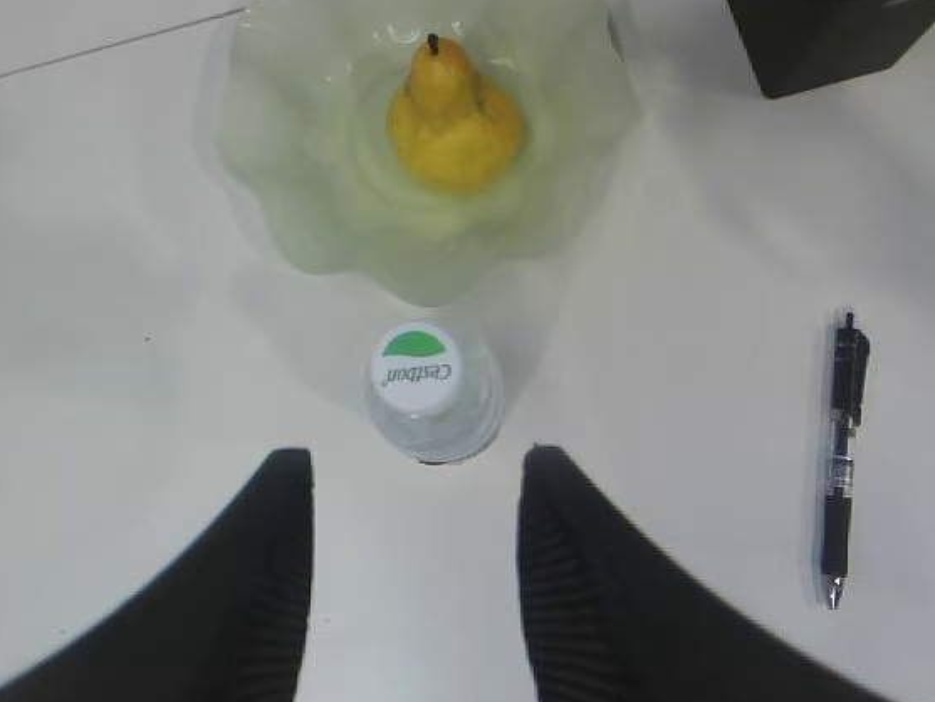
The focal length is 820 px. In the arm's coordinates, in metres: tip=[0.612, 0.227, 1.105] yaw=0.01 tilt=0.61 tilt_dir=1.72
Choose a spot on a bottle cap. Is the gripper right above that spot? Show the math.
Bottle cap: pixel (415, 371)
Going straight down, the gripper lands at: (465, 496)
Error right in the picture ≈ -0.012 m
Error up in the picture ≈ 0.041 m
Picture right, in the arm's axes = (cos(yaw), sin(yaw)) = (cos(0.01), sin(0.01)) = (1.000, 0.010)
Picture up, in the arm's axes = (-sin(yaw), cos(yaw)) = (-0.010, 1.000)
Move = error right × picture right + error up × picture up = -0.012 × (1.000, 0.010) + 0.041 × (-0.010, 1.000) = (-0.012, 0.041) m
Goal = tip + move = (0.612, 0.227) + (-0.012, 0.041) = (0.600, 0.268) m
Length of the move = √((-0.012)² + 0.041²) = 0.043 m
Lined up (within 0.02 m)? 0.043 ≥ 0.02, so no
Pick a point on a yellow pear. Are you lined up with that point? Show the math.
Yellow pear: pixel (455, 128)
Going straight down, the gripper lands at: (465, 496)
Error right in the picture ≈ -0.001 m
Error up in the picture ≈ 0.180 m
Picture right, in the arm's axes = (cos(yaw), sin(yaw)) = (cos(0.01), sin(0.01)) = (1.000, 0.010)
Picture up, in the arm's axes = (-sin(yaw), cos(yaw)) = (-0.010, 1.000)
Move = error right × picture right + error up × picture up = -0.001 × (1.000, 0.010) + 0.180 × (-0.010, 1.000) = (-0.003, 0.180) m
Goal = tip + move = (0.612, 0.227) + (-0.003, 0.180) = (0.609, 0.407) m
Length of the move = √((-0.003)² + 0.180²) = 0.180 m
Lined up (within 0.02 m)? 0.180 ≥ 0.02, so no
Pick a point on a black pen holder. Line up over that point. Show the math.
Black pen holder: pixel (809, 36)
Going straight down, the gripper lands at: (465, 496)
Error right in the picture ≈ 0.170 m
Error up in the picture ≈ 0.219 m
Picture right, in the arm's axes = (cos(yaw), sin(yaw)) = (cos(0.01), sin(0.01)) = (1.000, 0.010)
Picture up, in the arm's axes = (-sin(yaw), cos(yaw)) = (-0.010, 1.000)
Move = error right × picture right + error up × picture up = 0.170 × (1.000, 0.010) + 0.219 × (-0.010, 1.000) = (0.168, 0.221) m
Goal = tip + move = (0.612, 0.227) + (0.168, 0.221) = (0.780, 0.448) m
Length of the move = √(0.168² + 0.221²) = 0.278 m
Lined up before moving (within 0.02 m)? 0.278 ≥ 0.02, so no
